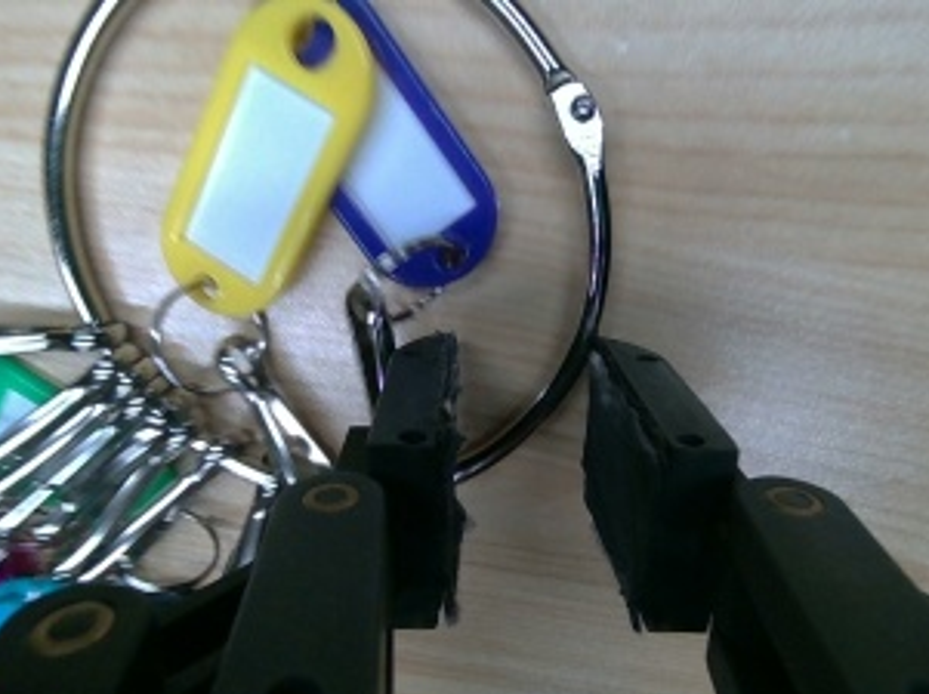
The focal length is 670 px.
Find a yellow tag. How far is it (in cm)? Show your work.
Location: (285, 115)
Endpoints: (197, 127), (338, 181)
Apparent size = sqrt((338 - 197)**2 + (181 - 127)**2) = 151 px
Real size ~ 2.1 cm
Distance from the camera = focal length * real size / apparent size = 670 * 2.1 / 151 = 9.3 cm
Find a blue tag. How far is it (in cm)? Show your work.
Location: (418, 195)
Endpoints: (343, 179), (442, 111)
Apparent size = sqrt((442 - 343)**2 + (179 - 111)**2) = 120 px
Real size ~ 1.7 cm
Distance from the camera = focal length * real size / apparent size = 670 * 1.7 / 120 = 9.5 cm
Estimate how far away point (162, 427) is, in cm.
11.0
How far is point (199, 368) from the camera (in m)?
0.113
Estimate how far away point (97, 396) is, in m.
0.109
